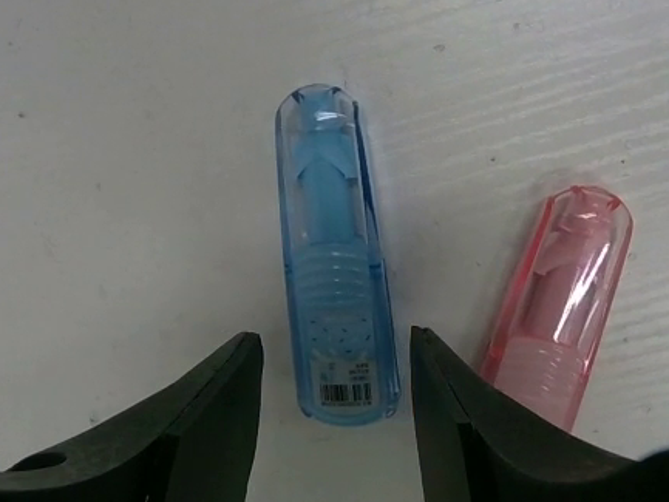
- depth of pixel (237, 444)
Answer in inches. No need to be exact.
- Roughly 4 in.
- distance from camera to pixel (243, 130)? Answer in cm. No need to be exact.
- Its depth is about 16 cm.
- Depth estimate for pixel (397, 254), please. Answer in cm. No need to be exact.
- Somewhere near 16 cm.
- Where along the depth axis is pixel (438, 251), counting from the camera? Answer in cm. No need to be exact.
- Approximately 15 cm.
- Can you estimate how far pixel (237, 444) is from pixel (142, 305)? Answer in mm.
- The distance is about 75 mm.
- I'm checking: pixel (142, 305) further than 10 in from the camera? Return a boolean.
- False
